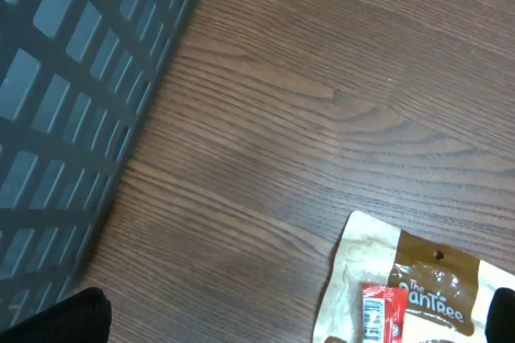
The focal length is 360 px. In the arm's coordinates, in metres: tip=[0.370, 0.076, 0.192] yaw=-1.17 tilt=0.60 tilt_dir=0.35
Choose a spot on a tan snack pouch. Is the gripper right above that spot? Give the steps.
Tan snack pouch: pixel (450, 281)
Spot straight below the gripper: (281, 259)
Gap right in the image ~ 0.133 m
Gap up in the image ~ -0.014 m
Image right, in the arm's axes = (cos(yaw), sin(yaw)) = (cos(-1.17), sin(-1.17)) = (0.390, -0.921)
Image up, in the arm's axes = (-sin(yaw), cos(yaw)) = (0.921, 0.390)
Move = gap right * image right + gap up * image up = 0.133 * (0.390, -0.921) + (-0.014) * (0.921, 0.390) = (0.039, -0.128) m
Goal = tip + move = (0.370, 0.076) + (0.039, -0.128) = (0.409, -0.052) m
Distance to move = sqrt(0.039**2 + (-0.128)**2) = 0.134 m
Lined up (within 0.02 m)? 0.134 >= 0.02, so no
